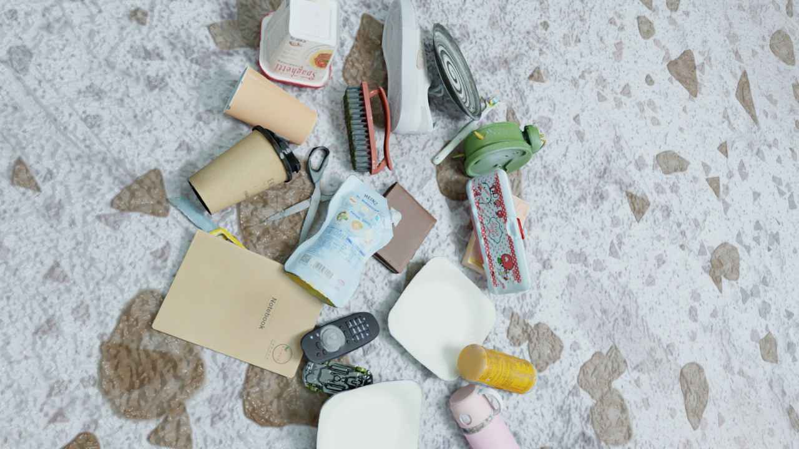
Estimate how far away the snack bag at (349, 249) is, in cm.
85.7
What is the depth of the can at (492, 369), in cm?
92.2
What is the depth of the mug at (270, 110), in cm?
85.7
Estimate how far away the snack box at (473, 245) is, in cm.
101.1
